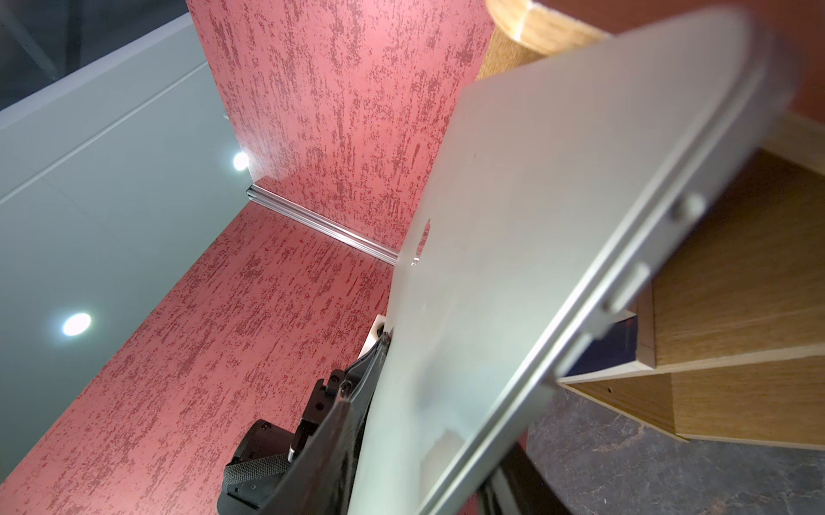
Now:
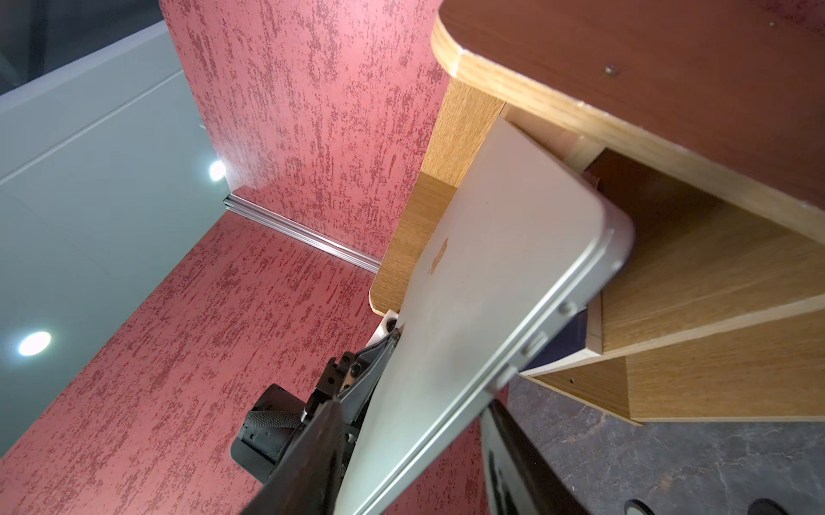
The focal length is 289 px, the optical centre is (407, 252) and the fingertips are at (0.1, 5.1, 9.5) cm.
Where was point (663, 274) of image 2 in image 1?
[738, 281]
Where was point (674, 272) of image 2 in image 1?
[753, 280]
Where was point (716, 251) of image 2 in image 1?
[815, 257]
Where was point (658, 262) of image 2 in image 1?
[731, 267]
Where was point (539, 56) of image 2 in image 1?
[626, 12]
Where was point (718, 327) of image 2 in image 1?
[817, 349]
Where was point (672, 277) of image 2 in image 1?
[750, 286]
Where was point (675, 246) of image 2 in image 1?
[754, 248]
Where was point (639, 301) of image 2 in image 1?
[705, 310]
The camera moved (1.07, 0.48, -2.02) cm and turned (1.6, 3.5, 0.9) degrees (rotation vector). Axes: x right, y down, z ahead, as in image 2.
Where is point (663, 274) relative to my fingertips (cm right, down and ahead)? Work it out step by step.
In image 1: (738, 281)
Lens distortion: small
Corrected for the turn = (738, 281) rotated by (-1.6, -3.5, -0.9) degrees = (701, 282)
Disparity in x = 701 − 663 = 38 px
Pixels from centre = 701 − 407 = 294 px
Depth = (focal length × move right − pixels from centre × move ahead) / disparity = (289 × 1.07 − 294 × (-2.02)) / 38 = (309.23 − (-593.88)) / 38 = 903.11 / 38 = 23.8 cm
Right of the camera ≈ 21.2 cm
Down from the camera ≈ 1.7 cm
Offset = (right, down, depth) − fingertips = (21.2, 1.7, 23.8) − (0.1, 5.1, 9.5) = (21.1, -3.4, 14.3) cm
Would closing now pinch that exact spot? no
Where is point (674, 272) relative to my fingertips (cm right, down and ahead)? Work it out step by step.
In image 1: (753, 280)
Lens distortion: small
Corrected for the turn = (753, 280) rotated by (-1.6, -3.5, -0.9) degrees = (714, 281)
Disparity in x = 714 − 674 = 40 px
Pixels from centre = 714 − 407 = 307 px
Depth = (focal length × move right − pixels from centre × move ahead) / disparity = (289 × 1.07 − 307 × (-2.02)) / 40 = (309.23 − (-620.14)) / 40 = 929.37 / 40 = 23.2 cm
Right of the camera = (x − centre x) × depth / focal length = (674 − 407) × 23.2 / 289 = 21.4 cm
Down from the camera = (y − centre y) × depth / focal length = (272 − 252) × 23.2 / 289 = 1.6 cm
Offset = (right, down, depth) − fingertips = (21.4, 1.6, 23.2) − (0.1, 5.1, 9.5) = (21.3, -3.5, 13.7) cm
Would closing now pinch that exact spot? no
